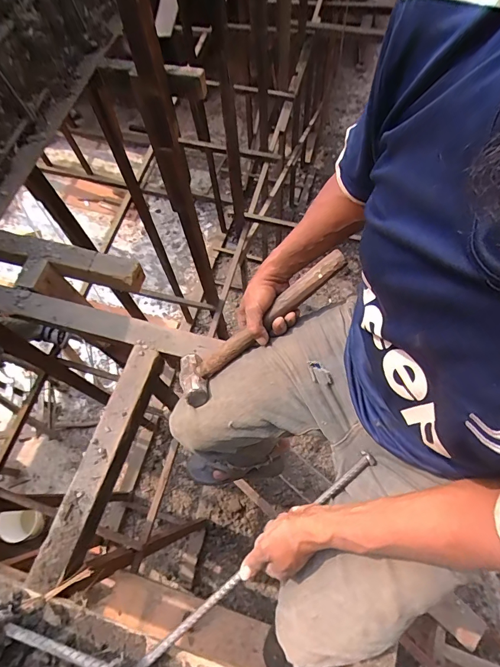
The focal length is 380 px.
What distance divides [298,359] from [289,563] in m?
0.264

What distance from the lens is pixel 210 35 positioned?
2185 mm

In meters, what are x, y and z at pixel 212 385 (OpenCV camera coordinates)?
(-0.061, 0.085, 0.619)

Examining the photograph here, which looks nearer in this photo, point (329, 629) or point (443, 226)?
point (443, 226)

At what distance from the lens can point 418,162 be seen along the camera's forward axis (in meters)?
0.258

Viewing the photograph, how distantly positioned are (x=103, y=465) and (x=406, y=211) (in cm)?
57.9

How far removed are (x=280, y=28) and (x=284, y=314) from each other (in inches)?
81.72

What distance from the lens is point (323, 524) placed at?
46.5 cm

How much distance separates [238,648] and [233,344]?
1.351m

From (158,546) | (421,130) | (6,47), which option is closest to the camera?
(421,130)

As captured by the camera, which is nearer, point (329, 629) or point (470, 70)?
point (470, 70)

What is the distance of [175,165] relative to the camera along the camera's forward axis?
1.179 metres

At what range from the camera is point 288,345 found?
0.582 metres

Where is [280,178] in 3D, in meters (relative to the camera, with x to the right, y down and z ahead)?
(0.217, -1.105, 2.719)

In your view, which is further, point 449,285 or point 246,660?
point 246,660

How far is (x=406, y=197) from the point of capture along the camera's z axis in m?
0.273

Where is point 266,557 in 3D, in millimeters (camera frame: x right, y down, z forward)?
(21, 281, 479)

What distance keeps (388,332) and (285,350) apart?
9.38 inches

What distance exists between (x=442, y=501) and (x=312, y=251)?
0.356 m

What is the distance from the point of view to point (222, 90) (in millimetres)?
1476

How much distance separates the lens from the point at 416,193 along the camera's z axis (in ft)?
0.857

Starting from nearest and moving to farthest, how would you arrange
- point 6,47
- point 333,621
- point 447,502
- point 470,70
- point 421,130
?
point 470,70
point 421,130
point 447,502
point 333,621
point 6,47

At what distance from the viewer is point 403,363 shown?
368 millimetres
